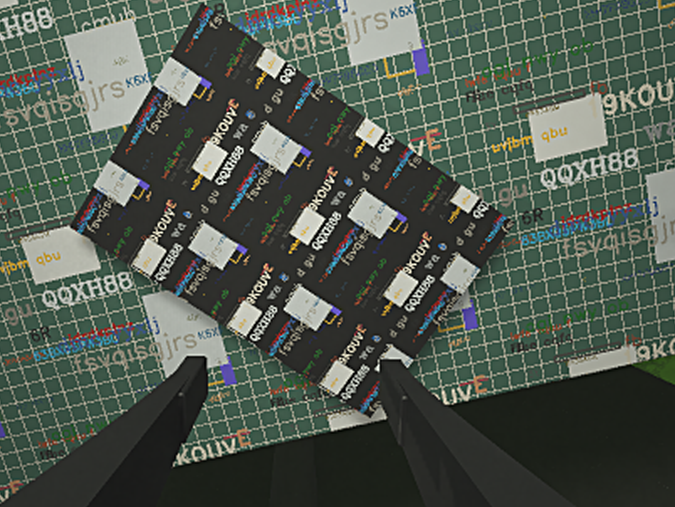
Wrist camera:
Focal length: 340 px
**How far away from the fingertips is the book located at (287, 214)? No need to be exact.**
112 mm.

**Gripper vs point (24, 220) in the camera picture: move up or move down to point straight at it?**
Up.

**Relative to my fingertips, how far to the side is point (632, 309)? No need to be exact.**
237 mm right.

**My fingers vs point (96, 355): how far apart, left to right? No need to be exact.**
141 mm left.

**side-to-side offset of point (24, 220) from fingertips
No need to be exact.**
185 mm left.

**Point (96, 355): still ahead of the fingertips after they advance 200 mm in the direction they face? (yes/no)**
No.

